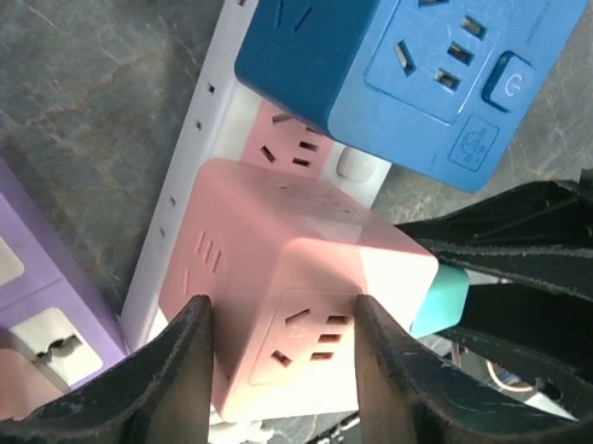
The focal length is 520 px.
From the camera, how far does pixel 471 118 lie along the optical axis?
0.439 feet

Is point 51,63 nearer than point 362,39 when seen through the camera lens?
No

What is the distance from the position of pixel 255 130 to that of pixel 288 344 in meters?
0.088

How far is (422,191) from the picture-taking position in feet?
0.885

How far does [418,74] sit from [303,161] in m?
0.071

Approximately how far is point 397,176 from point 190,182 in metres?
0.117

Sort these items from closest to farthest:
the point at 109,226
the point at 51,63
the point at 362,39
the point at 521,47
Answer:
the point at 362,39
the point at 521,47
the point at 51,63
the point at 109,226

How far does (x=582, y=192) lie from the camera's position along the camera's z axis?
0.688ft

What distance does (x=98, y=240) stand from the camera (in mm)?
198

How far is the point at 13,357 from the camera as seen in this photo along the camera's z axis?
0.156 meters

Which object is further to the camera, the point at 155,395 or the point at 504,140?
the point at 504,140

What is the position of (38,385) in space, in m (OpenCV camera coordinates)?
(-0.078, 0.050, 0.155)

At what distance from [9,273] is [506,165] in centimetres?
25.0

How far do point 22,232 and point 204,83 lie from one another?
7.5cm

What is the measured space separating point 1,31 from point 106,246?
0.269 ft

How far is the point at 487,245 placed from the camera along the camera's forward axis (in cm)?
20.3

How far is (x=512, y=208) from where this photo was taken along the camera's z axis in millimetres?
224

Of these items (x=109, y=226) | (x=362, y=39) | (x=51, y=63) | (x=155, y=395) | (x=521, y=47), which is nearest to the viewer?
(x=155, y=395)

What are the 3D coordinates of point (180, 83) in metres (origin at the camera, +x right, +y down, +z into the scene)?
(-0.041, -0.049, 0.186)

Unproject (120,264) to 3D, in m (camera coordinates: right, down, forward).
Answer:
(-0.070, 0.017, 0.207)

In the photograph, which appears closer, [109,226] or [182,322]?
[182,322]

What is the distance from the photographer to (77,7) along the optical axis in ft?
0.528

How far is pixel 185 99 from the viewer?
0.189 m
